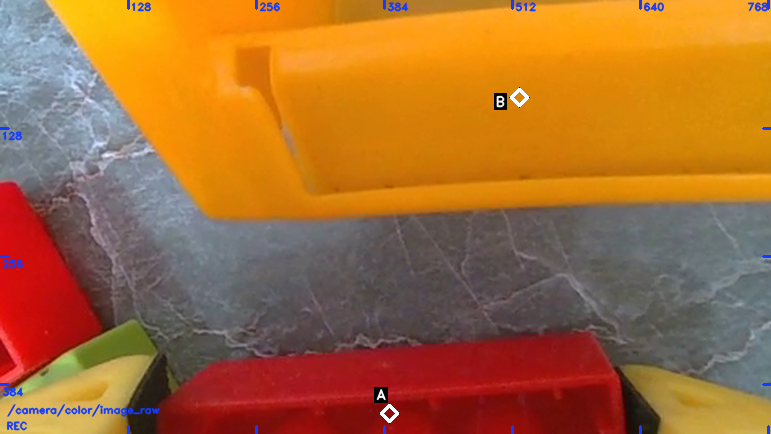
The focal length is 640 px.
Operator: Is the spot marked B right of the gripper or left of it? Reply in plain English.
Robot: I'm going with right.
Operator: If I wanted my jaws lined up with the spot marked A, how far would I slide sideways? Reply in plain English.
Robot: 1 mm to the left, roughly.
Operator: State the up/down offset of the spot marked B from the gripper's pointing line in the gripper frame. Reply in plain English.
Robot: A correction of 50 mm up.
